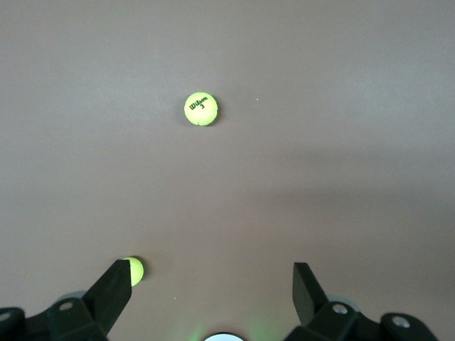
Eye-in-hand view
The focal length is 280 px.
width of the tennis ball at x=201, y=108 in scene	6.6 cm
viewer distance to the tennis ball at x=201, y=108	55.0 cm
